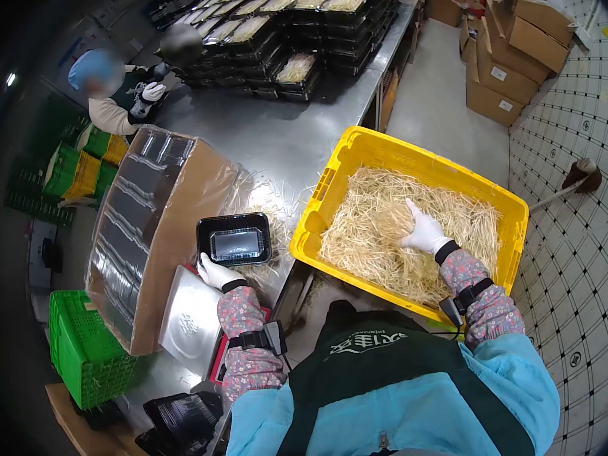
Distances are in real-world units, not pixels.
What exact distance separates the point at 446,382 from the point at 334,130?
719mm

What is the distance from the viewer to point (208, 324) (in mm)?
566

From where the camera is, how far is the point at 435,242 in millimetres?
448

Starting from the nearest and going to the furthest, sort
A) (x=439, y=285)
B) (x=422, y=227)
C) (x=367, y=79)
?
(x=422, y=227), (x=439, y=285), (x=367, y=79)

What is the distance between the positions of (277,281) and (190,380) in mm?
534

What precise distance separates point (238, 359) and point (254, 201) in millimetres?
478

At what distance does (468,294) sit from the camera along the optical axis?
34.9 cm

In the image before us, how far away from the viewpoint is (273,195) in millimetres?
707

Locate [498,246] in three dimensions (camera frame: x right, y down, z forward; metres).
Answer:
(0.549, 0.056, 0.493)

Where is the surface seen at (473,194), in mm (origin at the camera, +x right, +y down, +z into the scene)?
(498, -98, 555)

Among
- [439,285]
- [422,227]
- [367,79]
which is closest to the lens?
[422,227]

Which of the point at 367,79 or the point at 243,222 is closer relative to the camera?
the point at 243,222

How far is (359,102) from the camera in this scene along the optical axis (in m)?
0.704

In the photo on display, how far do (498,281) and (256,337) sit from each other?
61.1 cm

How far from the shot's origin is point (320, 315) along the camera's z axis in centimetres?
132.4

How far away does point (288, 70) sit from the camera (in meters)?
0.652

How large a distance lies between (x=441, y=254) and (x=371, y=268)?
0.246 metres

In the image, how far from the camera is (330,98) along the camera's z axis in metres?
0.724

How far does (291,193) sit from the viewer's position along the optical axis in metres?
0.693

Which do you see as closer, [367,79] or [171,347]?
[171,347]

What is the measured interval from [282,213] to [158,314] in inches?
20.35

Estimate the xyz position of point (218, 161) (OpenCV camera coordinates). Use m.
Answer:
(-0.259, -0.197, 0.652)
